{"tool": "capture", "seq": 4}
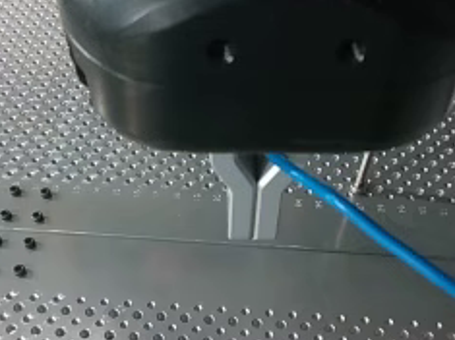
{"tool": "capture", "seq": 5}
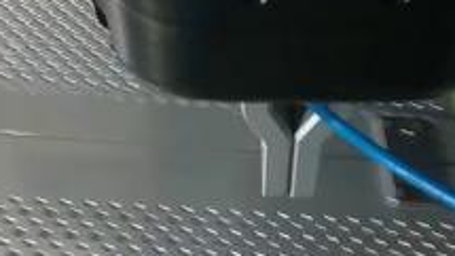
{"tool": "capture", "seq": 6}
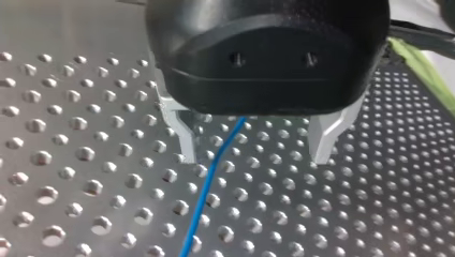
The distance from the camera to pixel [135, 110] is 8.0 inches.
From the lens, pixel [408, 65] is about 17.2 inches away.
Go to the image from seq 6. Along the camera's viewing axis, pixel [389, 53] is 17.0 inches out.
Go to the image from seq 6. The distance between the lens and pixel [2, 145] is 6.2 inches.
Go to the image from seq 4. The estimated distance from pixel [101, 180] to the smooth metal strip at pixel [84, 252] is 3.4 inches.
